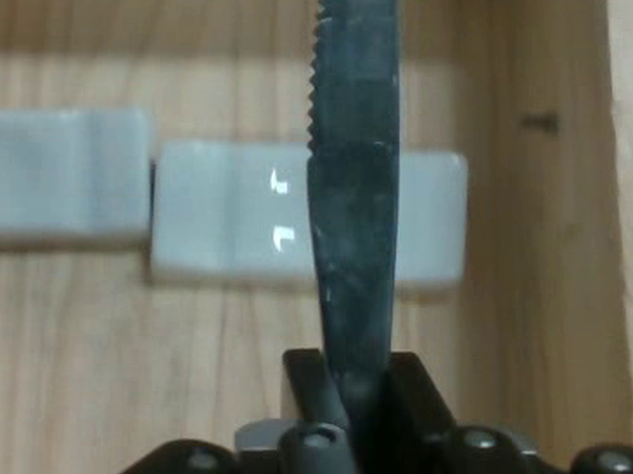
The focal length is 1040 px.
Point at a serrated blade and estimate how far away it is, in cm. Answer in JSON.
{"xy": [362, 156], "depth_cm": 17.3}
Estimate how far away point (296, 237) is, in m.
0.344
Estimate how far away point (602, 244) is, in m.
0.284
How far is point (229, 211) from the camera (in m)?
0.347
